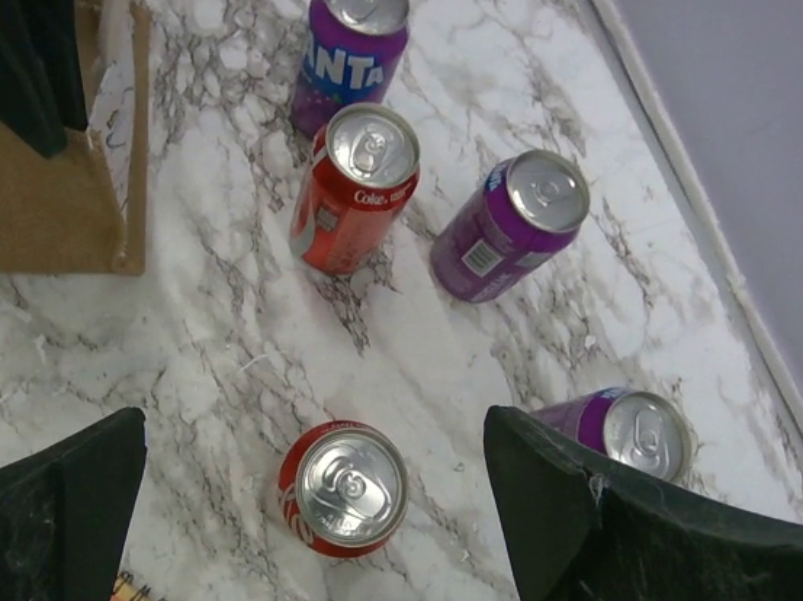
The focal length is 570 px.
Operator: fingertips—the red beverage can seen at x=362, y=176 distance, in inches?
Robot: 7.7
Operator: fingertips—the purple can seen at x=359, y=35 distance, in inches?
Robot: 10.9
